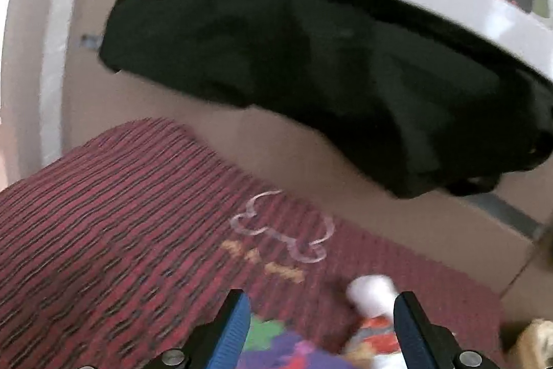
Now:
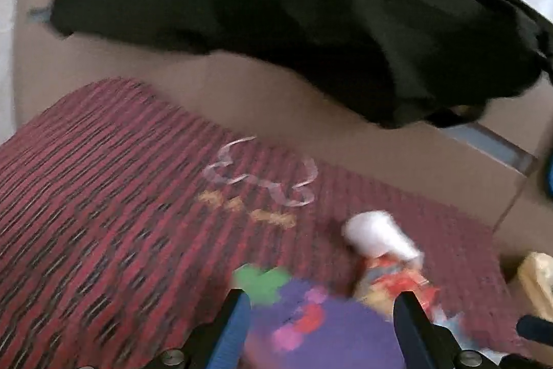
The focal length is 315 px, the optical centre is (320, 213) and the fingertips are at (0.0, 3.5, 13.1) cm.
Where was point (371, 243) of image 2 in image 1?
[370, 303]
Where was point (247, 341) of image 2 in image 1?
out of view
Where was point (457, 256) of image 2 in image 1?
[457, 319]
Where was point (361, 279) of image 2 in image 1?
[352, 337]
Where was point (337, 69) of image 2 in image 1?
[357, 138]
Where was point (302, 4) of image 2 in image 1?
[328, 72]
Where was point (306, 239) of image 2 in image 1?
[311, 295]
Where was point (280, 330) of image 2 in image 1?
out of view
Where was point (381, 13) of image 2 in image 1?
[399, 85]
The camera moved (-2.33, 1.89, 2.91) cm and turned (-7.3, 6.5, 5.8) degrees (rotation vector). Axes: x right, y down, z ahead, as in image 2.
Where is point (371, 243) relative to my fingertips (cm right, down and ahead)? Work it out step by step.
Match in image 1: (370, 303)
Lens distortion: small
Corrected for the turn = (370, 303) rotated by (7.3, -6.5, -5.8) degrees = (340, 257)
Shift in x = 340 - 371 = -31 px
Pixels from centre = 340 - 320 = 20 px
Depth = (focal length * move right - pixels from centre * move ahead) / shift = (315 * (-2.33) - 20 * 2.91) / (-31) = (-733.95 - 58.2) / (-31) = -792.15 / (-31) = 25.6 cm
Right of the camera = (x - centre x) * depth / focal length = (371 - 320) * 25.6 / 315 = 4.1 cm
Down from the camera = (y - centre y) * depth / focal length = (243 - 213) * 25.6 / 315 = 2.4 cm
Offset = (right, down, depth) - fingertips = (4.1, 2.4, 25.6) - (0.0, 3.5, 13.1) = (4.1, -1.1, 12.5) cm
Would the fingertips close on that exact spot? no
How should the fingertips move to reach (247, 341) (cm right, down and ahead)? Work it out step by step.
Match in image 1: out of view, so can't triangulate
Depth by eye: about 14.3 cm
Right of the camera: about -3.6 cm
Down from the camera: about 6.3 cm
Offset = (right, down, depth) - fingertips = (-3.6, 6.3, 14.3) - (0.0, 3.5, 13.1) = (-3.6, 2.8, 1.2) cm
Would the fingertips close on that exact spot? no
